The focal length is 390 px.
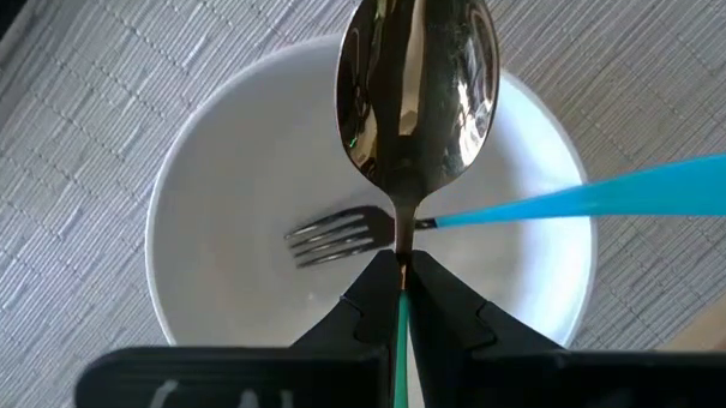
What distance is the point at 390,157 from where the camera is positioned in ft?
0.319

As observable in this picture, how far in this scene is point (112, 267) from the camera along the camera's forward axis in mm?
202

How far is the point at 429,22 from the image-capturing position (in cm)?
9.0

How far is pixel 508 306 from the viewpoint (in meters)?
0.206

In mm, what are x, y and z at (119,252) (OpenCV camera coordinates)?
(-125, 25, 201)

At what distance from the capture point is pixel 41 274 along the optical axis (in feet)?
0.666

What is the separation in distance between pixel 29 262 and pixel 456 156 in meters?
0.225

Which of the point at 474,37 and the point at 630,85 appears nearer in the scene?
the point at 474,37

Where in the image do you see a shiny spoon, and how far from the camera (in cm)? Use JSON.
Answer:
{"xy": [419, 81], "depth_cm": 9.3}

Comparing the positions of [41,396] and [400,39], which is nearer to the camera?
[400,39]

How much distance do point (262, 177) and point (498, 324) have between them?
0.142m

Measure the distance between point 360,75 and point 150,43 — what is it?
0.135 m

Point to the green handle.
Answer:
(402, 343)

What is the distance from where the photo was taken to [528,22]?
7.00 inches

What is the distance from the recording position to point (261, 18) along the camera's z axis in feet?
0.579

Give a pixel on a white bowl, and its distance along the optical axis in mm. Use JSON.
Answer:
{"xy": [226, 213], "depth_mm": 183}

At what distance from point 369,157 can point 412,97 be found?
0.71 inches

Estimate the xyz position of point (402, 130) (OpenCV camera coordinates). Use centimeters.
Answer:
(1.0, -1.8, 9.5)

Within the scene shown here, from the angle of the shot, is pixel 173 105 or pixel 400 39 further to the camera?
pixel 173 105

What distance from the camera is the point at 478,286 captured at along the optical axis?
206mm

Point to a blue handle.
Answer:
(622, 193)
